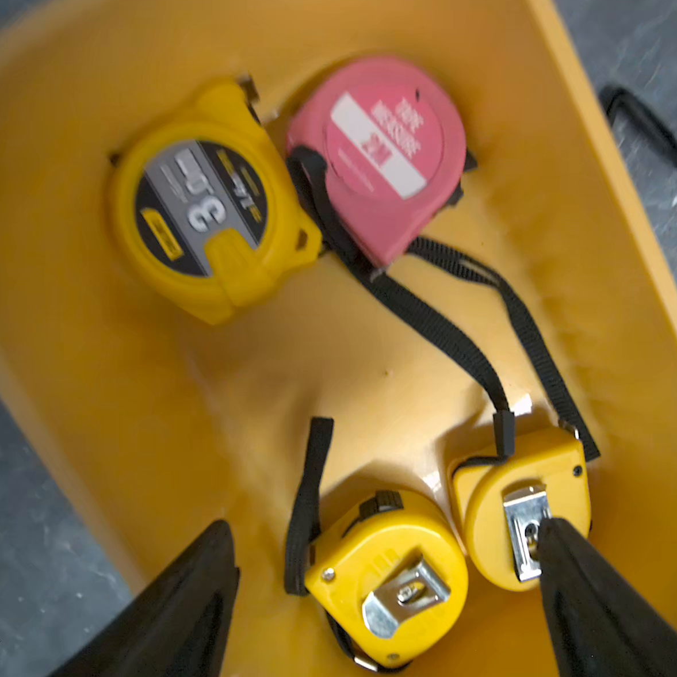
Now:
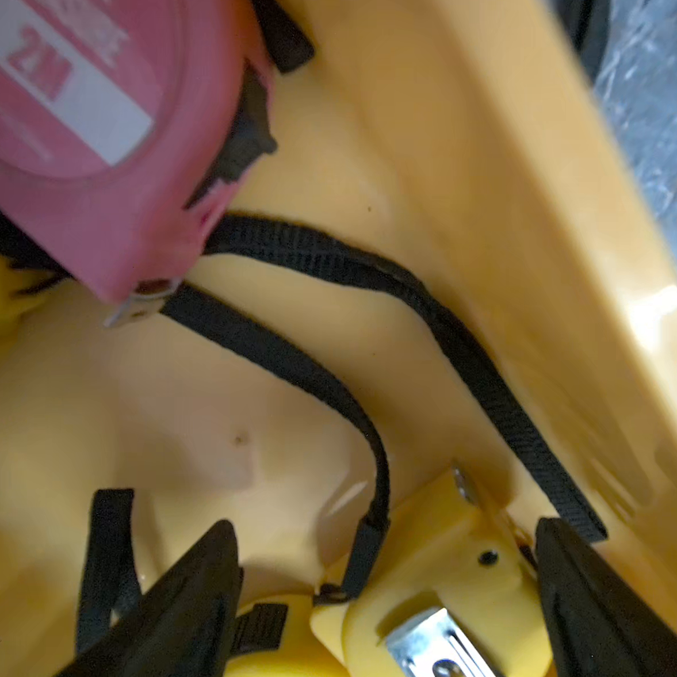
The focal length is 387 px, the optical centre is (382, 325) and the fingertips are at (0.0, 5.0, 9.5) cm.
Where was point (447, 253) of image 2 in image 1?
[525, 268]
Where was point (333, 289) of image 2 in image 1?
[459, 282]
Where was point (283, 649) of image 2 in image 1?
[407, 508]
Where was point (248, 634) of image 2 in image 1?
[381, 501]
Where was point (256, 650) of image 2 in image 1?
[390, 509]
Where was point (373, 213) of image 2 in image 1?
[483, 246]
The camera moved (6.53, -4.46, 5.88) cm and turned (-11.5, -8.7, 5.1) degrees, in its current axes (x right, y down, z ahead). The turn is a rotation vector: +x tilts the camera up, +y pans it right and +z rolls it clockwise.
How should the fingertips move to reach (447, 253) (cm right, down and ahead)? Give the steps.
In image 1: (525, 268)
Lens distortion: small
With the camera's turn undone = (525, 268) rotated by (11.5, 8.7, -5.1) degrees = (597, 160)
Shift in x = 597 − 447 = 150 px
Pixels from centre = 597 − 382 = 215 px
Depth = (focal length × move right − pixels from centre × move ahead) ÷ shift = (387 × 6.53 − 215 × 5.88) ÷ 150 = (2527.11 − 1264.2) ÷ 150 = 1262.91 ÷ 150 = 8.4 cm
Right of the camera = (x − centre x) × depth ÷ focal length = (447 − 382) × 8.4 ÷ 387 = 1.4 cm
Down from the camera = (y − centre y) × depth ÷ focal length = (253 − 325) × 8.4 ÷ 387 = -1.6 cm
From the fingertips = (right, down, depth) − fingertips = (1.4, -1.6, 8.4) − (0.0, 5.0, 9.5) = (1.4, -6.6, -1.1) cm
Would closing now pinch that exact spot? no
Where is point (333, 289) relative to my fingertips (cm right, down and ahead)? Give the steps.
In image 1: (459, 282)
Lens distortion: small
With the camera's turn undone = (459, 282) rotated by (11.5, 8.7, -5.1) degrees = (520, 186)
Shift in x = 520 − 333 = 187 px
Pixels from centre = 520 − 382 = 138 px
Depth = (focal length × move right − pixels from centre × move ahead) ÷ shift = (387 × 6.53 − 138 × 5.88) ÷ 187 = (2527.11 − 811.44) ÷ 187 = 1715.67 ÷ 187 = 9.2 cm
Right of the camera = (x − centre x) × depth ÷ focal length = (333 − 382) × 9.2 ÷ 387 = -1.2 cm
Down from the camera = (y − centre y) × depth ÷ focal length = (289 − 325) × 9.2 ÷ 387 = -0.9 cm
From the fingertips = (right, down, depth) − fingertips = (-1.2, -0.9, 9.2) − (0.0, 5.0, 9.5) = (-1.2, -5.9, -0.3) cm
Would closing now pinch that exact spot? no
